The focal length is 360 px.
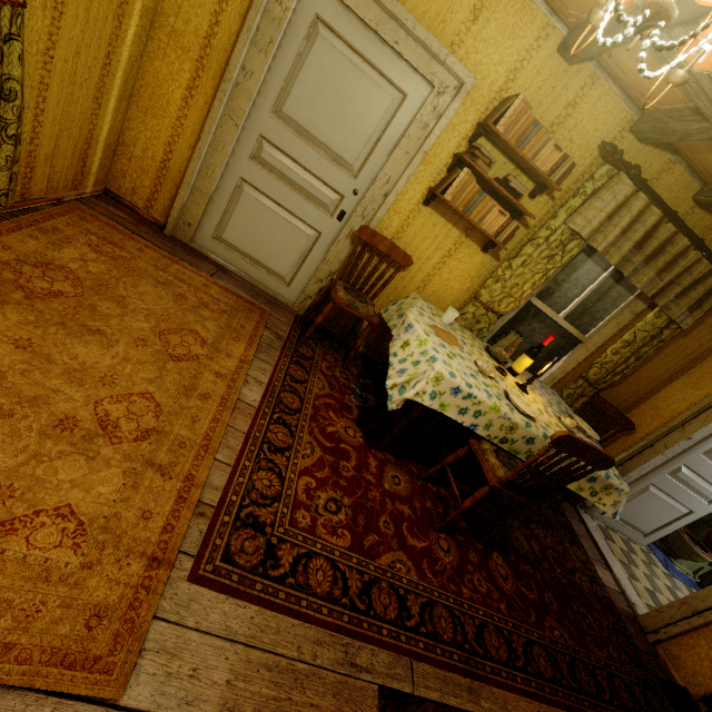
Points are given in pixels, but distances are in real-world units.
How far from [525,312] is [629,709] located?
3.00 meters

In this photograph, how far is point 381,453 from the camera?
2.69m

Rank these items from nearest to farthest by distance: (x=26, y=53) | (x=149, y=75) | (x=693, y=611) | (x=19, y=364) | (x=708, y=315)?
(x=19, y=364) → (x=26, y=53) → (x=149, y=75) → (x=693, y=611) → (x=708, y=315)

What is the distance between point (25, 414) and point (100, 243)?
157 cm

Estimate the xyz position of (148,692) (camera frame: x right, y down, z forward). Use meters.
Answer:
(-0.65, 1.05, 1.11)

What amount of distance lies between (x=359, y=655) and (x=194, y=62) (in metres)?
3.79

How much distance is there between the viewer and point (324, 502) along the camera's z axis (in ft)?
6.68

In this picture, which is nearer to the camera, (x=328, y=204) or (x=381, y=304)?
(x=328, y=204)

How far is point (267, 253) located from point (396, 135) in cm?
149

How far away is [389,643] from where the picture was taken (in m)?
1.67

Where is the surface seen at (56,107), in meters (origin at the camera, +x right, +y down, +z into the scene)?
(-1.81, -1.50, 2.15)

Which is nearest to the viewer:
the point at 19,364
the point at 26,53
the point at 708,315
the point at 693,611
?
the point at 19,364

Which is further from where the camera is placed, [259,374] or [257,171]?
[257,171]

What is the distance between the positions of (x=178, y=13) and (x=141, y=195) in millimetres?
1304

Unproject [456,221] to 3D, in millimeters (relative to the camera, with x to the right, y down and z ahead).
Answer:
(879, -1171, 3109)

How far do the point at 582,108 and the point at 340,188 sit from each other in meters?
1.91

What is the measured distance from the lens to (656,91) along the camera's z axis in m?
2.38

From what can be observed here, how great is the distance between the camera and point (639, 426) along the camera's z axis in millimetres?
3971

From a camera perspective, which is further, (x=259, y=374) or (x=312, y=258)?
(x=312, y=258)

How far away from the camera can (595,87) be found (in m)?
2.61

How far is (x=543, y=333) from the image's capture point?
12.2 feet

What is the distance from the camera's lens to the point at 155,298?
244 centimetres

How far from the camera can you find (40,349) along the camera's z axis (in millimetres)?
1696
